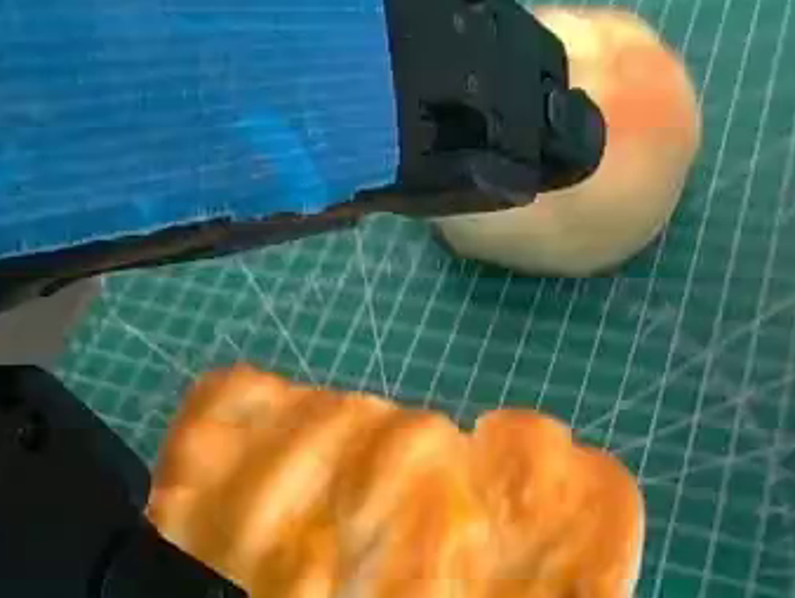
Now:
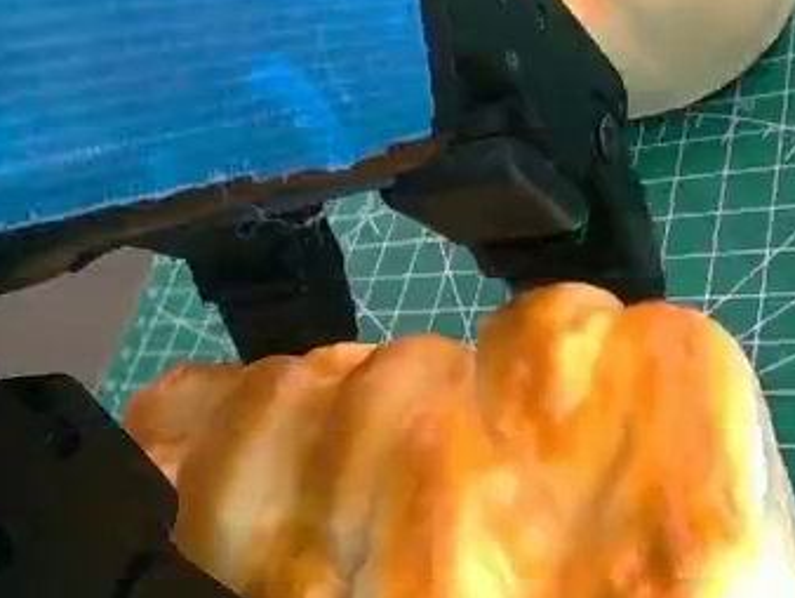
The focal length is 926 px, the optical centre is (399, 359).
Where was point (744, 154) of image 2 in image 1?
[613, 324]
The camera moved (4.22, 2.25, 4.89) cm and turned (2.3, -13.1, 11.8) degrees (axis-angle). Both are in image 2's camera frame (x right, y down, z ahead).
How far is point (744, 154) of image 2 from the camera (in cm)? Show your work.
In image 1: (613, 324)
Lens distortion: small
Without the rotation = (613, 324) rotated by (-2.3, 13.1, -11.8) degrees = (842, 290)
Parallax in y = 290 - 154 = 136 px
Pixels from centre = 290 - 359 = -69 px
Depth = (focal length * move down - pixels from centre * move ahead) / parallax = (926 * 2.25 - (-69) * 4.89) / 136 = (2083.5 - (-337.41)) / 136 = 2420.91 / 136 = 17.8 cm
